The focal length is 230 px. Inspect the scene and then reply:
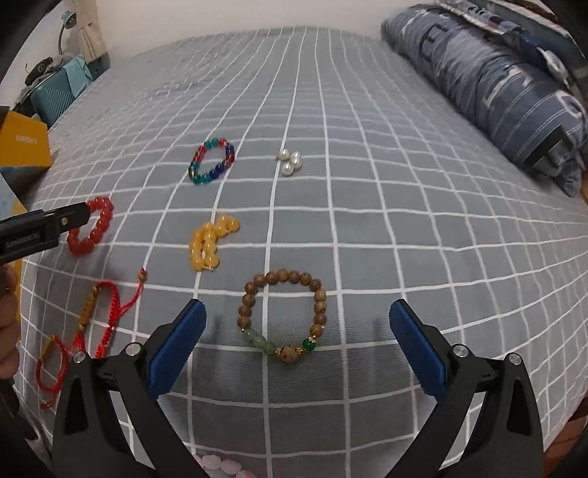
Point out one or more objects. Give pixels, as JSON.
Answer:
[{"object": "multicoloured bead bracelet", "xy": [212, 161]}, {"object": "rolled blue quilt", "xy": [496, 84]}, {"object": "brown wooden bead bracelet", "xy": [281, 316]}, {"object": "pink bead bracelet", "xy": [221, 465]}]

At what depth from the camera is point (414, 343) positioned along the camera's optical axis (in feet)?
0.267

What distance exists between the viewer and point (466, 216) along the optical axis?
19.2cm

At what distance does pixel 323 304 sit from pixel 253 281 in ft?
0.163

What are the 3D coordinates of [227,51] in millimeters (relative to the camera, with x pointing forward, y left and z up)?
(560, 255, 660)

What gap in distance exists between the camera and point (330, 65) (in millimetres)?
490

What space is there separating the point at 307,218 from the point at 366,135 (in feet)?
0.551

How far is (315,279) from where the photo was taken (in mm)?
149

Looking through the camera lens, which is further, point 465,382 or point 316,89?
point 316,89

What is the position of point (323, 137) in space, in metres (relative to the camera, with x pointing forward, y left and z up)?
(0.255, -0.028, 0.125)

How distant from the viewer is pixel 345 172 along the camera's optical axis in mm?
216

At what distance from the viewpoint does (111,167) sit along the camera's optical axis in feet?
0.731

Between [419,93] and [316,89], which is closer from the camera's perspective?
[316,89]

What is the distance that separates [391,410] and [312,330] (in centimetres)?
7.9

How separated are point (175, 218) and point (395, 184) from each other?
0.212 metres

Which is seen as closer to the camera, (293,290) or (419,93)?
(293,290)

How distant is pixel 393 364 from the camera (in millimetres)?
124

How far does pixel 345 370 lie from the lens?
122mm
